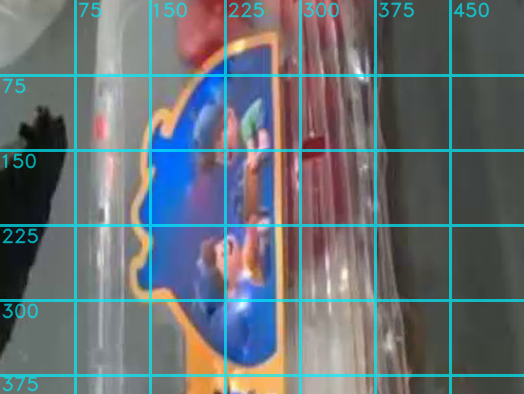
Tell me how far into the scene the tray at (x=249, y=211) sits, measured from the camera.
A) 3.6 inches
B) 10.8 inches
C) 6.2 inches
C
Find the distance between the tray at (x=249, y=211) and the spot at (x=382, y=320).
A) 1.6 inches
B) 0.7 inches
A
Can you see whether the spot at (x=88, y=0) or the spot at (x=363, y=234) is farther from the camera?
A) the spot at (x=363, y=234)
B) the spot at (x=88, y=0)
B
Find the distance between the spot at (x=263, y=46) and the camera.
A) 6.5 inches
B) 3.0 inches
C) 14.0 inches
A
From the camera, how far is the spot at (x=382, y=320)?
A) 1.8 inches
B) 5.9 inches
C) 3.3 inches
B
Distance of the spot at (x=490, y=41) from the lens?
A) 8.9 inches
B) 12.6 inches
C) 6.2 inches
C
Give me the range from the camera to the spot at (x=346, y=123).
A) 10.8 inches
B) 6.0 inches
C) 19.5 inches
B
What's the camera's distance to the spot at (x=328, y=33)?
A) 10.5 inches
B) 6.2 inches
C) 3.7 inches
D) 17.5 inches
B
